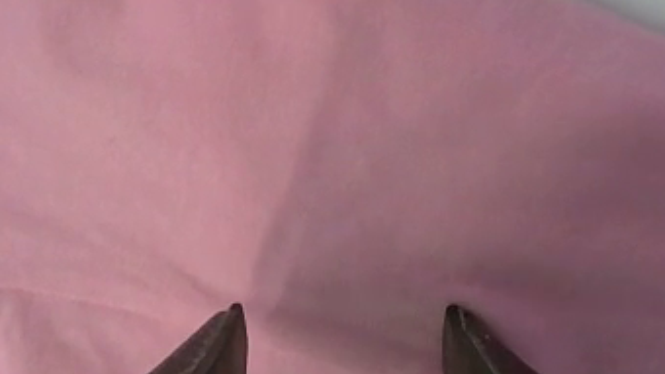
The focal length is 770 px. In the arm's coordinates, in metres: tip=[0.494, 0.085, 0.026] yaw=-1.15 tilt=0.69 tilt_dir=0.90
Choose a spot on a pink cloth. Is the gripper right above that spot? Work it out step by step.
Pink cloth: at (71, 96)
Going straight down, the gripper lands at: (362, 311)
Offset right in the image ≈ -0.073 m
Offset up in the image ≈ 0.043 m
Image right, in the arm's axes = (cos(yaw), sin(yaw)) = (cos(-1.15), sin(-1.15)) = (0.408, -0.913)
Image up, in the arm's axes = (-sin(yaw), cos(yaw)) = (0.913, 0.408)
Move = offset right × image right + offset up × image up = -0.073 × (0.408, -0.913) + 0.043 × (0.913, 0.408) = (0.009, 0.084) m
New position = tip + move = (0.494, 0.085) + (0.009, 0.084) = (0.503, 0.169) m
Distance to move = √(0.009² + 0.084²) = 0.084 m
Lined up (within 0.02 m)? 0.084 ≥ 0.02, so no
